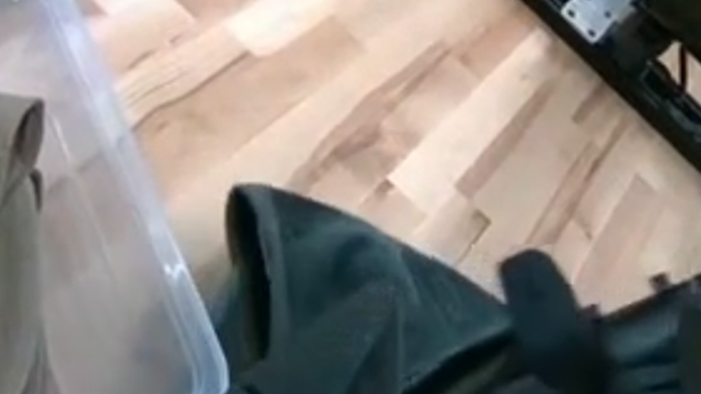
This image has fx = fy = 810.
Which one's nearer, the point at x=223, y=46 or the point at x=487, y=73? The point at x=223, y=46
Looking at this photo, what's the depth of the point at x=335, y=335? Roughly 9.0 cm
How far away from the viewer does the point at x=552, y=210 sit? Roughly 77.8 cm
How far does the point at x=627, y=220 lie from the point of view of this shot? Roughly 82.1 cm
